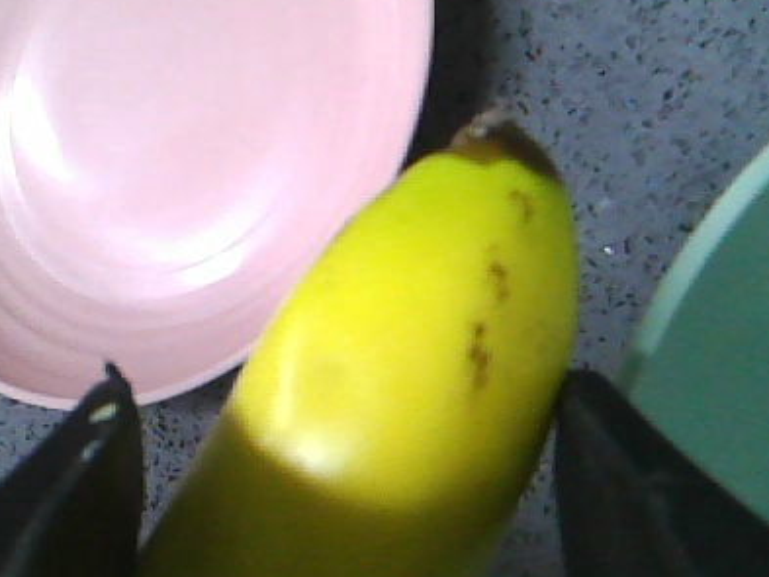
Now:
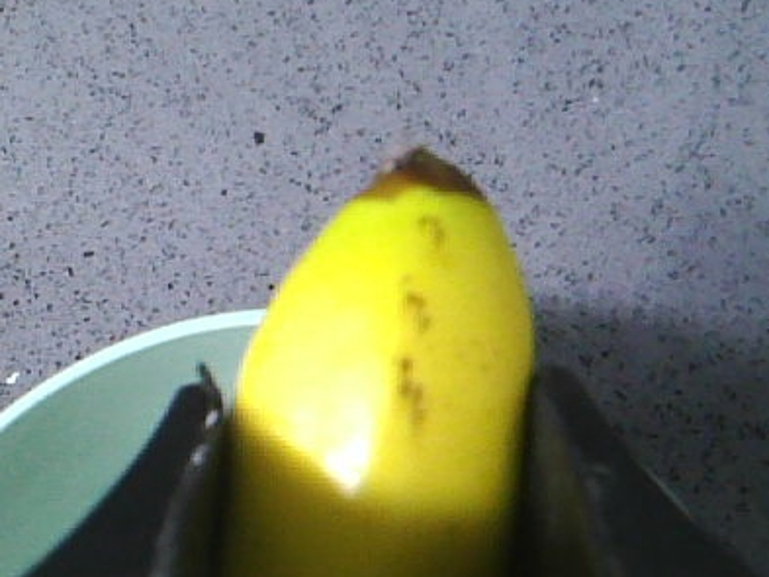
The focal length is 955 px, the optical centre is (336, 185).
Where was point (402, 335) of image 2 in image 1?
moved
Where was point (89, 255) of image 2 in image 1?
out of view
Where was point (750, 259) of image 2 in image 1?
out of view
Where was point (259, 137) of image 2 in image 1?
out of view
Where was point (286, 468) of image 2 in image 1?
moved
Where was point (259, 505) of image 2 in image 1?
on the gripper
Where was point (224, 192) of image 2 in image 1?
out of view
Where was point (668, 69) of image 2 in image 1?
out of view
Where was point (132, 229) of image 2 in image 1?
out of view
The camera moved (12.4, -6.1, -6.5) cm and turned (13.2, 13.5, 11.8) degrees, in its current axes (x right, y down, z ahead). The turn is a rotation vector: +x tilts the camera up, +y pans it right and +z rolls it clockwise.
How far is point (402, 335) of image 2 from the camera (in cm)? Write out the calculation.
Match in image 1: it moved, so can't triangulate
Estimated depth ≈ 9.6 cm
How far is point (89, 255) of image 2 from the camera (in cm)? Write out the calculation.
Match in image 1: out of view, so can't triangulate
Estimated depth ≈ 32.8 cm
